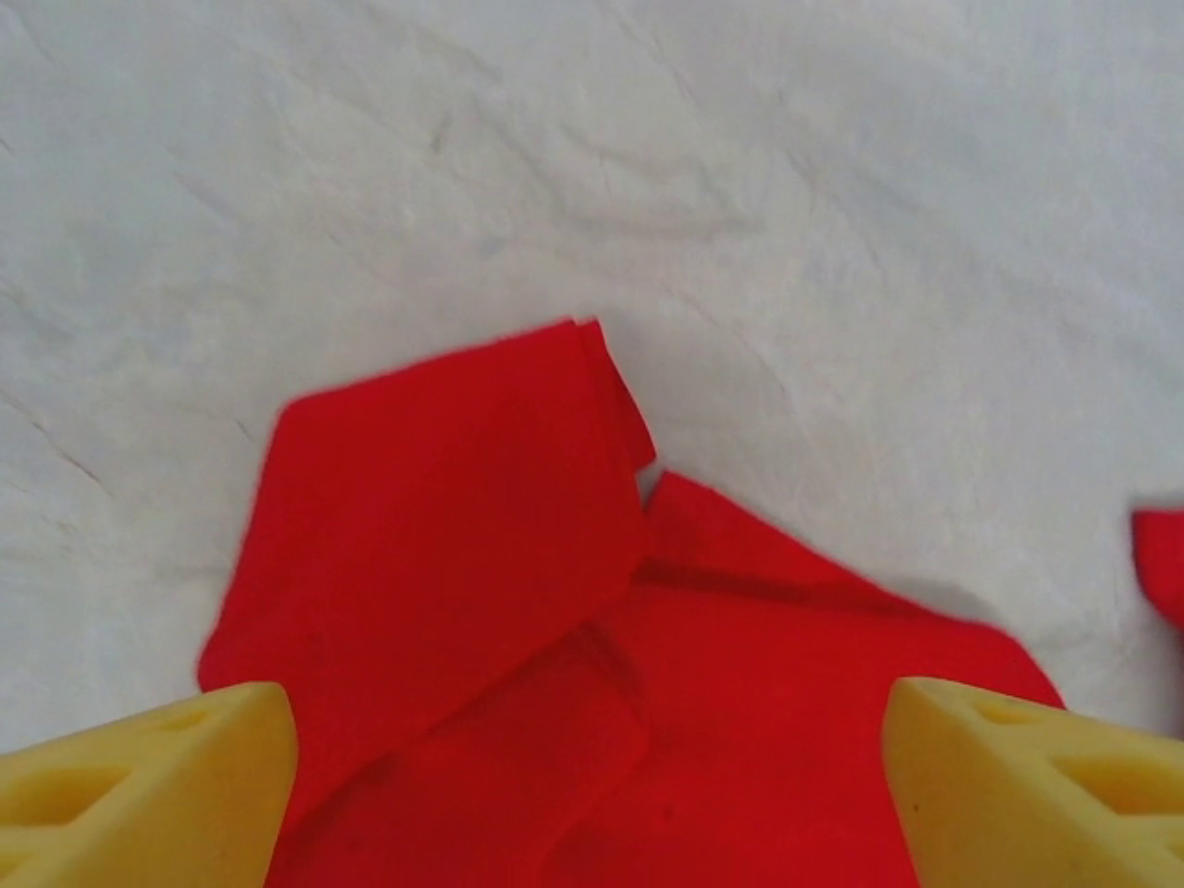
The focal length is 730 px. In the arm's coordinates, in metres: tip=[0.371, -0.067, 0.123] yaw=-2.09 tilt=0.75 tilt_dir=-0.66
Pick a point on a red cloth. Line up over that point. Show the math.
Red cloth: at (552, 683)
Spot straight below the gripper: (539, 694)
Gap right in the picture ~ 0.003 m
Gap up in the picture ~ 0.003 m
Picture right, in the arm's axes = (cos(yaw), sin(yaw)) = (cos(-2.09), sin(-2.09)) = (-0.496, -0.868)
Picture up, in the arm's axes = (-sin(yaw), cos(yaw)) = (0.868, -0.496)
Move = gap right * picture right + gap up * picture up = 0.003 * (-0.496, -0.868) + 0.003 * (0.868, -0.496) = (0.001, -0.004) m
Target = tip + move = (0.371, -0.067) + (0.001, -0.004) = (0.372, -0.071) m
Length of the move = sqrt(0.001**2 + (-0.004)**2) = 0.004 m
Lined up already (within 0.02 m)? 0.004 < 0.02, so yes
